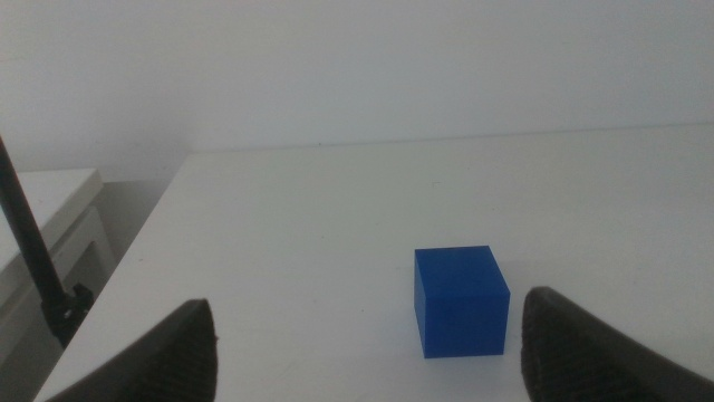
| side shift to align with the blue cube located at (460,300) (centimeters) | 6 right |
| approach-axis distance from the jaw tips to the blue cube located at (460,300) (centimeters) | 15 |
